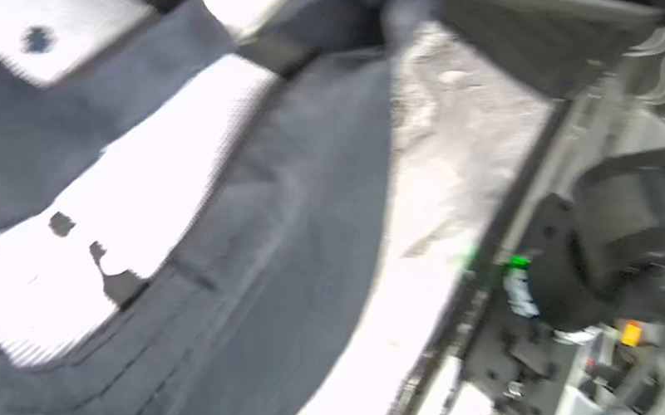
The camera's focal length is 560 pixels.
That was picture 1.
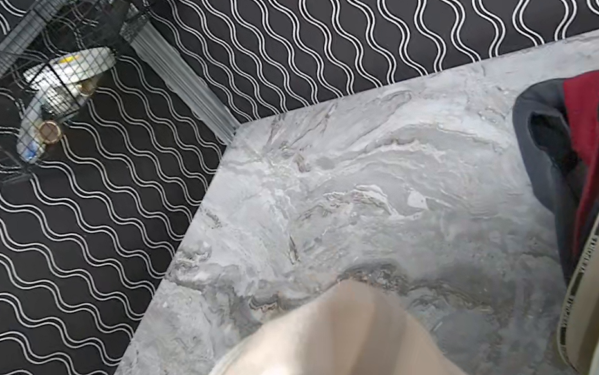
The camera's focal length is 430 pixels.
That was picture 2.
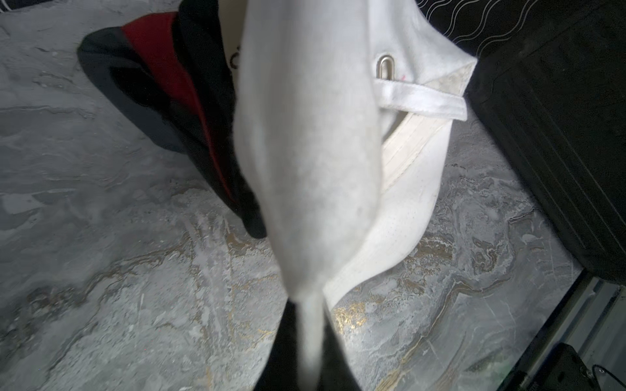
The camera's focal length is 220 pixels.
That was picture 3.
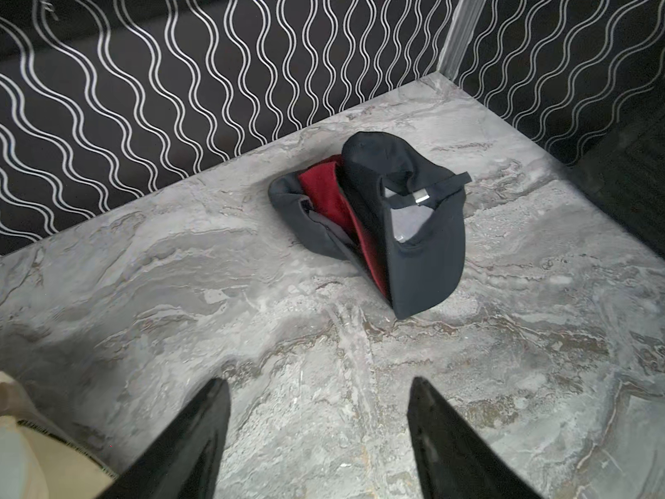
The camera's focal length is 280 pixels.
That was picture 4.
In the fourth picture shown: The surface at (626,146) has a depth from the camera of four hundred fifteen millimetres.
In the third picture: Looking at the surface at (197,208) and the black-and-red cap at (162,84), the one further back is the surface at (197,208).
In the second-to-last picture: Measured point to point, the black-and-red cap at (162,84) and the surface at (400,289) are three hundred forty-one millimetres apart.
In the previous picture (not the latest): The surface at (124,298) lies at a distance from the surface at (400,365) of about three hundred nineteen millimetres.
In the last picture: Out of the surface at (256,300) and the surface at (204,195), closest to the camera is the surface at (256,300).
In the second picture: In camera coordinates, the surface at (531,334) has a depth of three hundred eighty-two millimetres.
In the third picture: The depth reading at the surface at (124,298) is two hundred twenty-five millimetres.
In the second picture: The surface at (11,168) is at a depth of six hundred ninety millimetres.
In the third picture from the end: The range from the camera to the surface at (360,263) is five hundred forty-five millimetres.
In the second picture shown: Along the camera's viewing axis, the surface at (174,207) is nine hundred twenty-four millimetres out.
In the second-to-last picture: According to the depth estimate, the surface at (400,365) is two hundred sixty-six millimetres from the camera.
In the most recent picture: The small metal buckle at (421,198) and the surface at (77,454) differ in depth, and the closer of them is the surface at (77,454).
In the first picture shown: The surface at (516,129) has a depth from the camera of five hundred ninety-one millimetres.
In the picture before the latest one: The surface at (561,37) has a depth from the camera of two hundred sixty millimetres.
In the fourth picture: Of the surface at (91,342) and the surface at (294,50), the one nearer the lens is the surface at (91,342).
